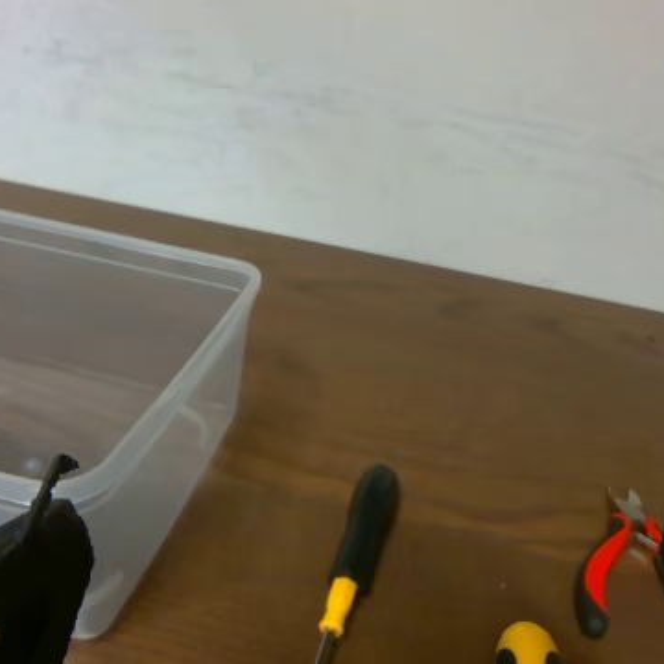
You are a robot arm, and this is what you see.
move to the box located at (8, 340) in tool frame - 23.6 cm left, then 9.6 cm down, then 27.5 cm forward
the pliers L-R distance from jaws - 14.7 cm right
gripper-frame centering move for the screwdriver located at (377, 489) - 0.3 cm right, then 14.4 cm down
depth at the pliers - 34.0 cm
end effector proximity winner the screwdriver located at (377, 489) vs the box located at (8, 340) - The screwdriver
